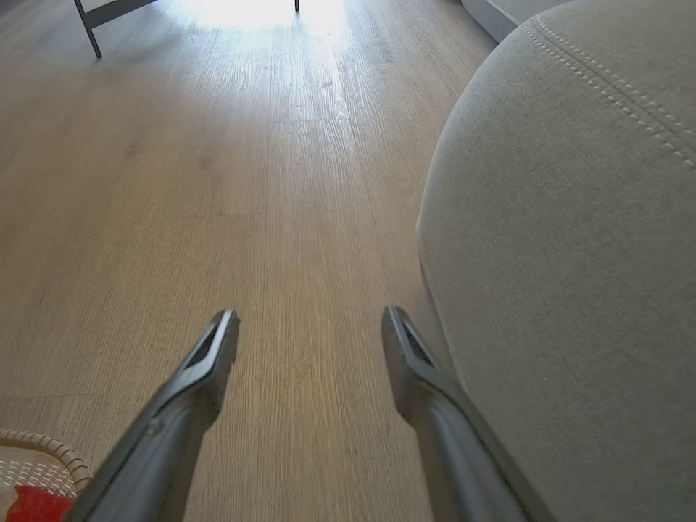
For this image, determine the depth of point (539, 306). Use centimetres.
About 20.7cm from the camera.
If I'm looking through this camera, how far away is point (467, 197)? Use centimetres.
Point (467, 197) sits about 28.0cm away.
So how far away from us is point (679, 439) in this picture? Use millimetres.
It's roughly 137mm from the lens.
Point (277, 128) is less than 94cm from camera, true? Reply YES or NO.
YES.
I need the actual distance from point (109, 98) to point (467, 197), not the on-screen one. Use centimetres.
Just about 95.0cm.
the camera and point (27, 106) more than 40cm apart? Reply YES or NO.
YES.
